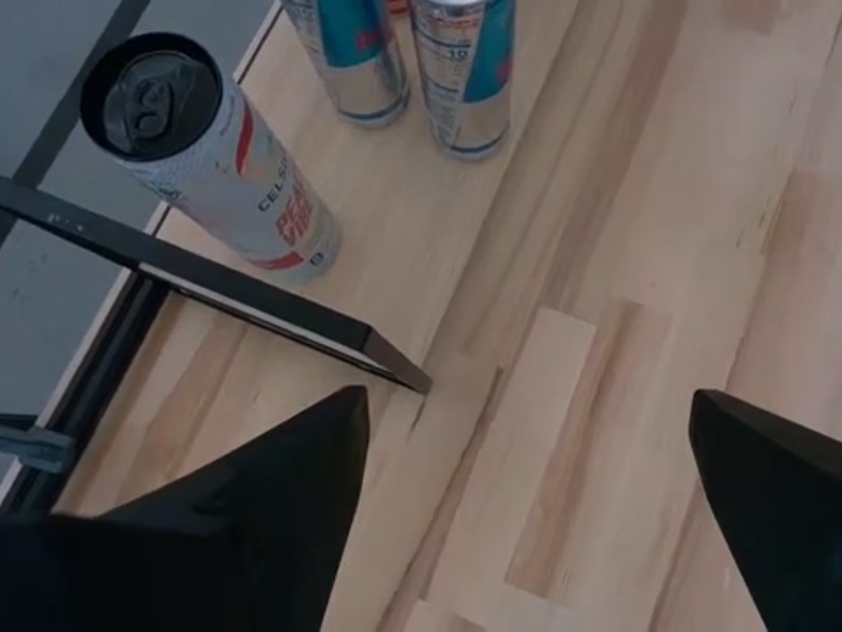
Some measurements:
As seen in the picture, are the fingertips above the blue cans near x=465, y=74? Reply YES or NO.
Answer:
NO.
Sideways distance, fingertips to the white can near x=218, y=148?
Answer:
Left 11.6 centimeters.
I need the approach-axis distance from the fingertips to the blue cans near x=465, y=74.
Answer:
21.1 centimeters.
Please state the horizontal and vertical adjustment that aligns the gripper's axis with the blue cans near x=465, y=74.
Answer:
Left 2.5 centimeters, up 7.5 centimeters.
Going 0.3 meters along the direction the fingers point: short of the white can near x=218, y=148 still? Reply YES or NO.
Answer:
NO.
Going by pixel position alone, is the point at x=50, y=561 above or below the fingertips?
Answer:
Below.
